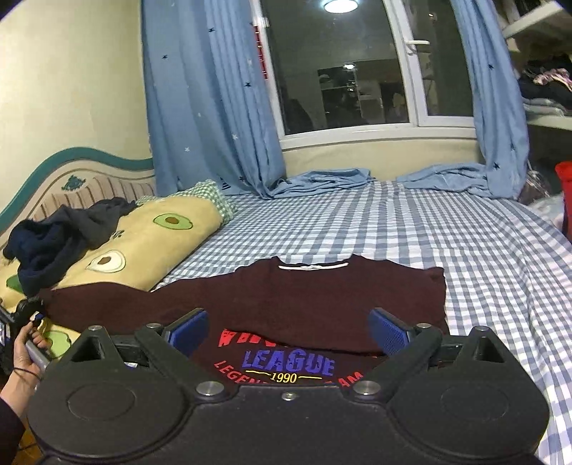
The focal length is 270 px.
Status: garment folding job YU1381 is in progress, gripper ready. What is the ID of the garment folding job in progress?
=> The garment folding job in progress is YU1381.
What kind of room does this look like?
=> A bedroom
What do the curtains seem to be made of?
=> Woven fabric
Is the spot at pixel (195, 103) farther from the camera than the checked sheet at (358, 229), or is it the other way around?
=> spot at pixel (195, 103)
Identify the one closer to the camera: the yellow avocado pillow at (150, 243) or the headboard at (72, 168).
=> yellow avocado pillow
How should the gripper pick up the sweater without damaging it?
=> Pinch a loose fold of the fabric gently and lift it slowly so it doesn't stretch or snag.
Find the depth of the dark maroon sweater at (304, 297). In inches, please. A rough figure will do. Just the number.
=> 21
